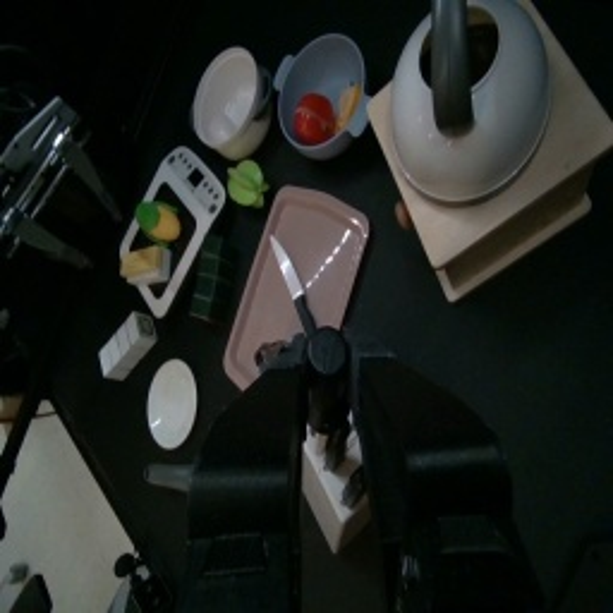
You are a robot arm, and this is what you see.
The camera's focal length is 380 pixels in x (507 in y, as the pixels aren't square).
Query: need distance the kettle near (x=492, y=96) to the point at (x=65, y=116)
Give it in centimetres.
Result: That's roughly 46.4 centimetres.
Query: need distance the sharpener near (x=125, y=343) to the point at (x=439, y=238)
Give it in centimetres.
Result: That's roughly 49.7 centimetres.
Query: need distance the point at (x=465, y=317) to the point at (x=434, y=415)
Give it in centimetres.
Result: That's roughly 34.6 centimetres.
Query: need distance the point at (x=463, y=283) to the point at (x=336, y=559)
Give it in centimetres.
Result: That's roughly 26.9 centimetres.
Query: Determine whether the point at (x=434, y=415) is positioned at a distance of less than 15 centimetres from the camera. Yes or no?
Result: yes
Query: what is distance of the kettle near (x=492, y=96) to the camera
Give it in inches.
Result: Approximately 10.0 inches.
